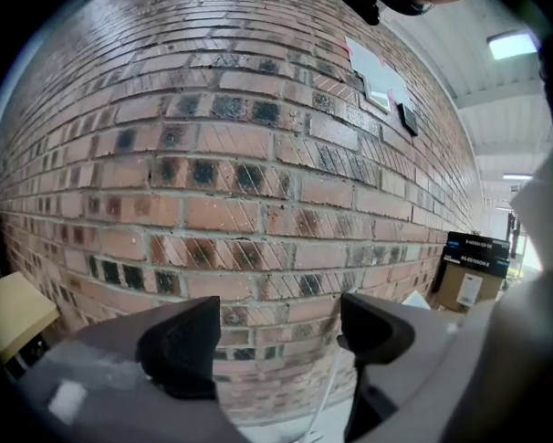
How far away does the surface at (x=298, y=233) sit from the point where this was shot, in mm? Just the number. 231
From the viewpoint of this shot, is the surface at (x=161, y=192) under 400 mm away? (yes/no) Yes.
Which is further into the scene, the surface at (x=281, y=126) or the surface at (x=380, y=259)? surface at (x=380, y=259)
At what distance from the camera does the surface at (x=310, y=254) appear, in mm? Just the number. 239
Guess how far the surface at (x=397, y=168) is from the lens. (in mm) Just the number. 276
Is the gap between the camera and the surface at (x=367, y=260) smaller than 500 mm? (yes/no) Yes.
